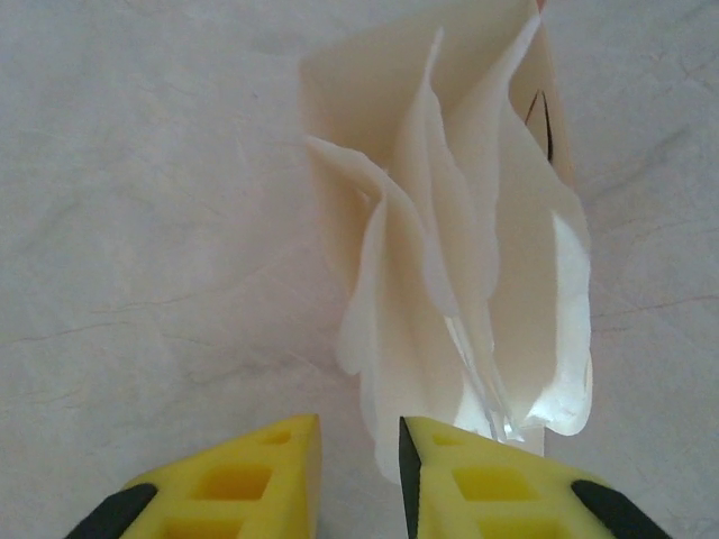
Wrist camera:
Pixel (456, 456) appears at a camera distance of 2.8 inches.
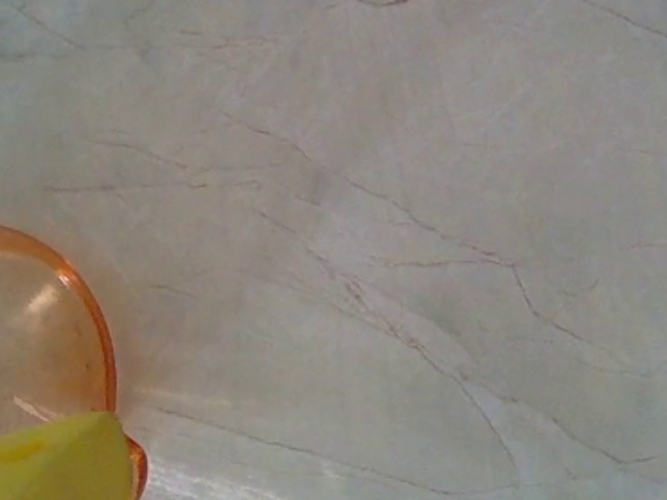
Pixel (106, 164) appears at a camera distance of 9.6 inches.
